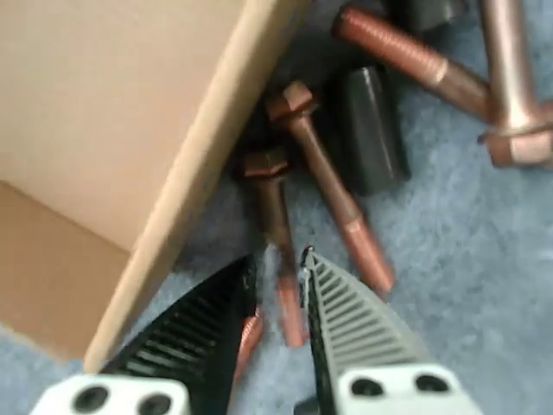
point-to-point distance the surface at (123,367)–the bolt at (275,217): 2.5 inches
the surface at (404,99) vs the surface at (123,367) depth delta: 1.5 inches
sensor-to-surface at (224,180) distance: 5.3 inches
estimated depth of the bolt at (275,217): 5.0 inches
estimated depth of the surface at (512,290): 5.3 inches
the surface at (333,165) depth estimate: 4.8 inches
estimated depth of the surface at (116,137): 5.2 inches
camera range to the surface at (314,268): 4.7 inches
